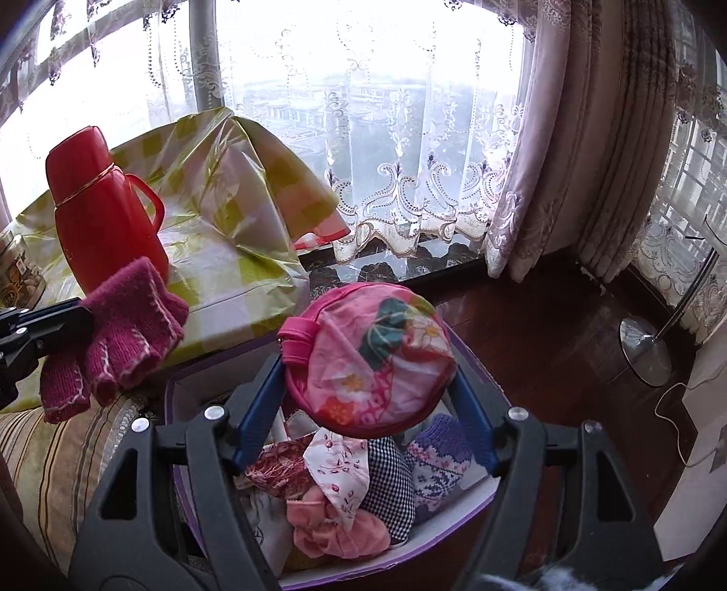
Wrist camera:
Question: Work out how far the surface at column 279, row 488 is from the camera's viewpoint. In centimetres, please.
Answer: 18.3 cm

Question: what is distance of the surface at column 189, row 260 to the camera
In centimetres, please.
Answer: 33.0 cm

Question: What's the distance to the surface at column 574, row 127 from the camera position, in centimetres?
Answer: 60.2 cm

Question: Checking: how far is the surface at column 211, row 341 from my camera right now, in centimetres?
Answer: 24.4 cm

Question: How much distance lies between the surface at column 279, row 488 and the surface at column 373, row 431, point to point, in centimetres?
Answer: 16.8 cm

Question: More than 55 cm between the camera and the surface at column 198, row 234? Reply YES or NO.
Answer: NO

